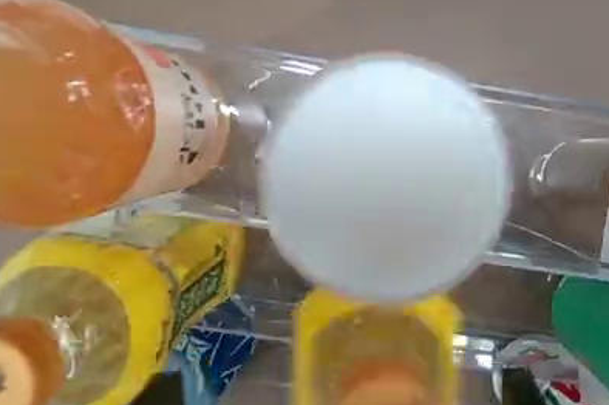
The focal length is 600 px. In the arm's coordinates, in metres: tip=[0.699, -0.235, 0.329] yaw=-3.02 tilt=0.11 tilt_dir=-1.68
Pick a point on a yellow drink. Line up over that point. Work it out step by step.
Yellow drink: pixel (376, 376)
Where the gripper would land: (347, 379)
Error right in the picture ~ 0.007 m
Error up in the picture ~ 0.007 m
Picture right, in the arm's axes = (cos(yaw), sin(yaw)) = (cos(-3.02), sin(-3.02)) = (-0.993, -0.121)
Picture up, in the arm's axes = (-sin(yaw), cos(yaw)) = (0.121, -0.993)
Move = error right * picture right + error up * picture up = 0.007 * (-0.993, -0.121) + 0.007 * (0.121, -0.993) = (-0.006, -0.008) m
Goal = tip + move = (0.699, -0.235) + (-0.006, -0.008) = (0.693, -0.243) m
Length of the move = sqrt((-0.006)**2 + (-0.008)**2) = 0.010 m
Lined up to begin with (within 0.02 m)? 0.010 < 0.02, so yes
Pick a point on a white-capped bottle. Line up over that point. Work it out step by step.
White-capped bottle: pixel (387, 175)
Where the gripper would land: (347, 379)
Error right in the picture ~ 0.009 m
Error up in the picture ~ 0.054 m
Picture right, in the arm's axes = (cos(yaw), sin(yaw)) = (cos(-3.02), sin(-3.02)) = (-0.993, -0.121)
Picture up, in the arm's axes = (-sin(yaw), cos(yaw)) = (0.121, -0.993)
Move = error right * picture right + error up * picture up = 0.009 * (-0.993, -0.121) + 0.054 * (0.121, -0.993) = (-0.002, -0.055) m
Goal = tip + move = (0.699, -0.235) + (-0.002, -0.055) = (0.697, -0.290) m
Length of the move = sqrt((-0.002)**2 + (-0.055)**2) = 0.055 m
Lined up to begin with (within 0.02 m)? 0.055 >= 0.02, so no
